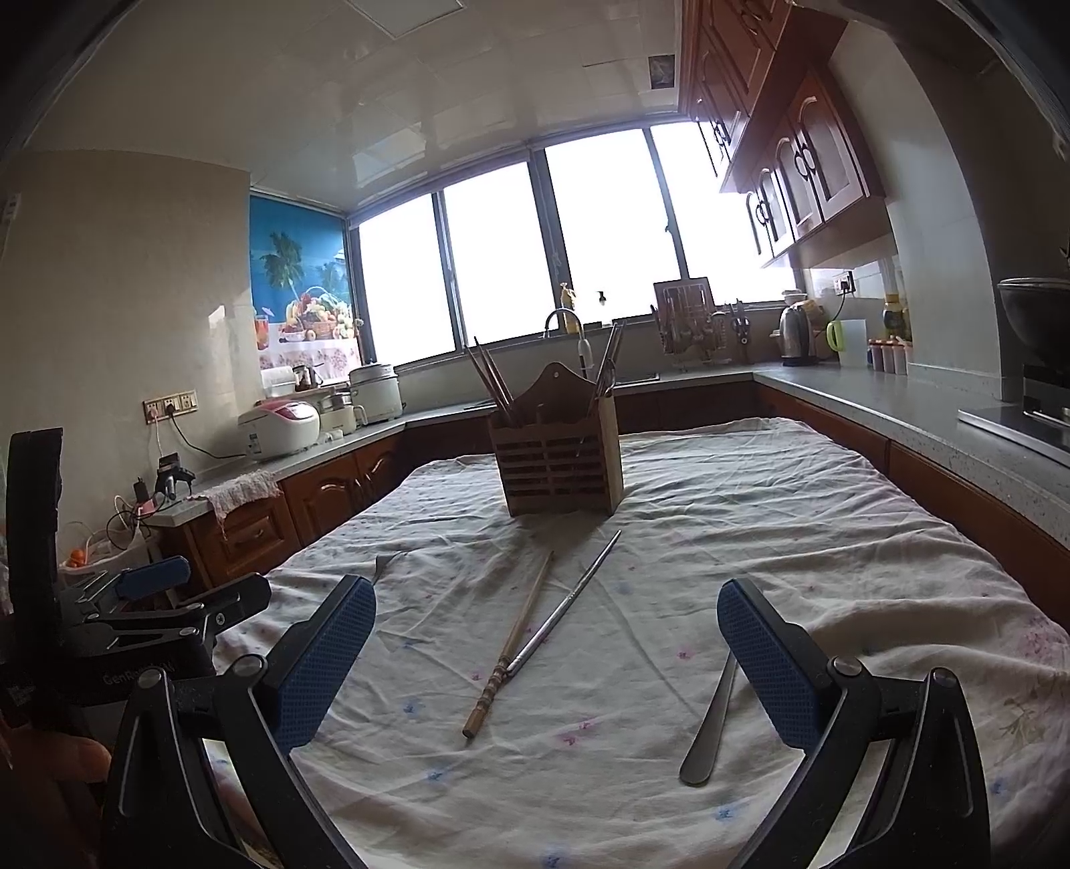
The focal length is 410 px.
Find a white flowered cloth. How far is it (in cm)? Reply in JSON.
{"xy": [566, 779], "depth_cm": 15.5}
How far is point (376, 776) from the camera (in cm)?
16.0
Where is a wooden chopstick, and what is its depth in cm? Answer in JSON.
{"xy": [495, 680], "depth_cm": 23.5}
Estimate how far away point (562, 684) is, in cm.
22.7
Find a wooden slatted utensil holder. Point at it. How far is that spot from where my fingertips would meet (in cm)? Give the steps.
Where the fingertips would meet: pixel (547, 572), depth ~ 12.9 cm
Wooden slatted utensil holder: pixel (559, 462), depth ~ 49.5 cm
Ahead = object depth - fingertip depth = 49.5 - 12.9 = 36.6 cm
Right of the fingertips ~ 1.8 cm
Down from the fingertips ~ -3.1 cm
Total distance = sqrt(ahead**2 + right**2 + down**2) = sqrt(36.6**2 + 1.8**2 + (-3.1)**2) = 36.8 cm
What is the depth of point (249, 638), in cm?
29.4
